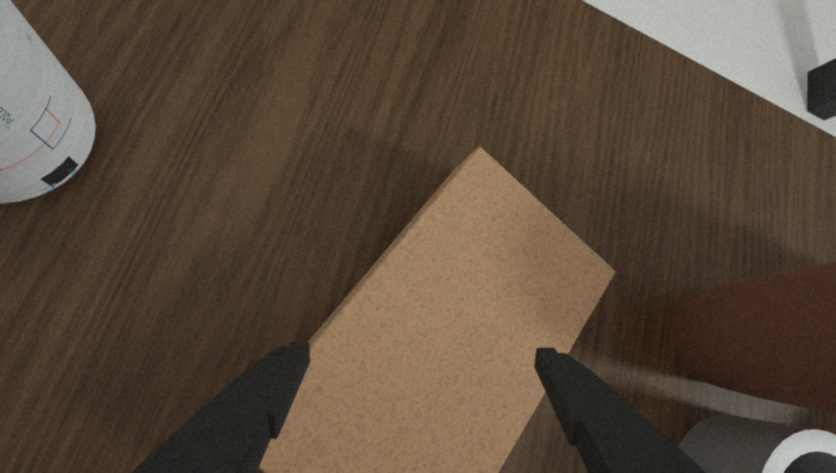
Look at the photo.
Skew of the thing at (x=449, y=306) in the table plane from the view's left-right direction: 51°
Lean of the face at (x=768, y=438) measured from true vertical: 0°
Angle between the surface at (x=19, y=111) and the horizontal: 90°
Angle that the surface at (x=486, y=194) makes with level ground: 0°
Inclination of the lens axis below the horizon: 69°
